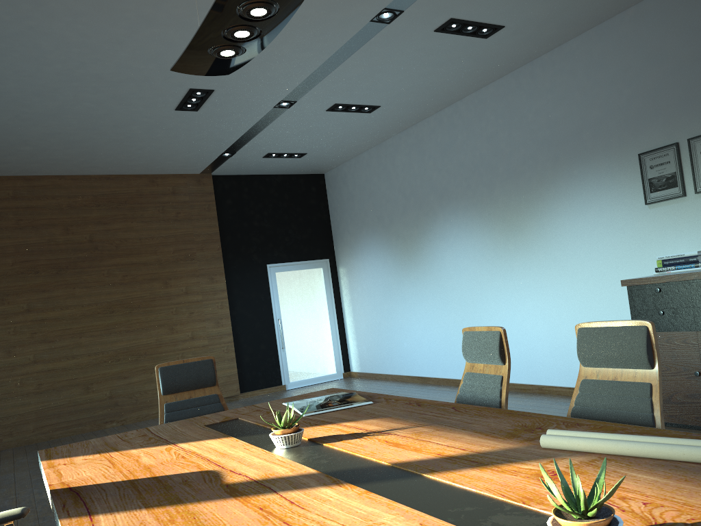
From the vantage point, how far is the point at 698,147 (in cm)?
520

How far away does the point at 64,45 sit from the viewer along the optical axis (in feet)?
16.1

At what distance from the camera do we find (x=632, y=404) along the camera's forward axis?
2547 millimetres

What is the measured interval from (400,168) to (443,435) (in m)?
7.06

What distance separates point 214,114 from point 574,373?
16.4 feet

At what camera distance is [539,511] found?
1.47 m

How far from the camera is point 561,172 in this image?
650 cm

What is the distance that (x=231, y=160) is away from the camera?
9.21m

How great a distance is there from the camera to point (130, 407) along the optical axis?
8968 millimetres

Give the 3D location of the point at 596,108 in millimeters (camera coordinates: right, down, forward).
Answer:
(2452, -1818, 6043)

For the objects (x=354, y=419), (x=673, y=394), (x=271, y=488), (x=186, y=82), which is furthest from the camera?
(x=186, y=82)

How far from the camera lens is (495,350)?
3.25 m

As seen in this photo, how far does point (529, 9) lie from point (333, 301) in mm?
6399

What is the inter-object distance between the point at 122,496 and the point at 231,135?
6493 millimetres

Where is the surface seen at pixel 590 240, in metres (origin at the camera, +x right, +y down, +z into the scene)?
(2.48, -0.52, 6.27)

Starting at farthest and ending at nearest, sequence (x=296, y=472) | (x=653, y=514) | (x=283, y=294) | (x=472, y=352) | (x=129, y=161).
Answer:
(x=283, y=294), (x=129, y=161), (x=472, y=352), (x=296, y=472), (x=653, y=514)

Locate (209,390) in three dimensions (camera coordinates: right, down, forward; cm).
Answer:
(-95, 67, 408)

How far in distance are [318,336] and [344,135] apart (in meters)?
3.68

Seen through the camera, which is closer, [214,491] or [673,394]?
[214,491]

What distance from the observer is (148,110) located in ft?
21.7

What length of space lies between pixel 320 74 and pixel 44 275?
16.5 ft

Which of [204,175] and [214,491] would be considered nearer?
[214,491]
